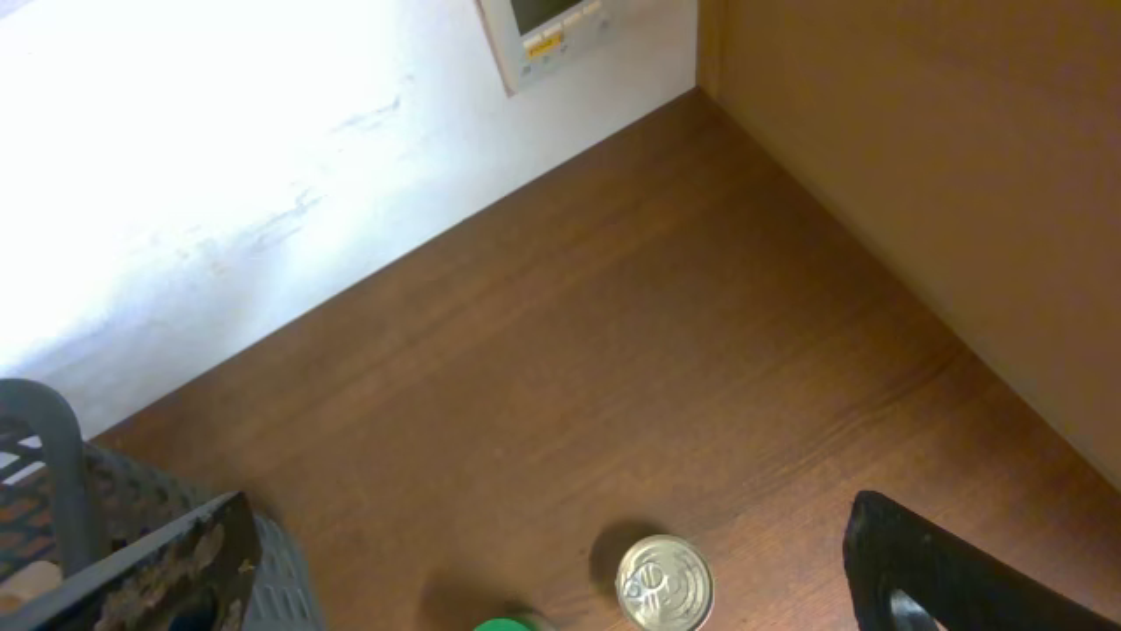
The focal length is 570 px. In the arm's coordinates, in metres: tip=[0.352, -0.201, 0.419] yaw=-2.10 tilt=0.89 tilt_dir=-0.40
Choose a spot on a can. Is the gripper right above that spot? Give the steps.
Can: pixel (662, 579)
Going straight down, the gripper lands at: (637, 575)
Gap right in the picture ≈ 0.019 m
Gap up in the picture ≈ -0.003 m
Picture right, in the arm's axes = (cos(yaw), sin(yaw)) = (cos(-2.10), sin(-2.10)) = (-0.505, -0.863)
Picture up, in the arm's axes = (-sin(yaw), cos(yaw)) = (0.863, -0.505)
Move = gap right * picture right + gap up * picture up = 0.019 * (-0.505, -0.863) + (-0.003) * (0.863, -0.505) = (-0.012, -0.015) m
Goal = tip + move = (0.352, -0.201) + (-0.012, -0.015) = (0.340, -0.216) m
Length of the move = sqrt((-0.012)^2 + (-0.015)^2) = 0.019 m
Lined up (within 0.02 m)? 0.019 < 0.02, so yes
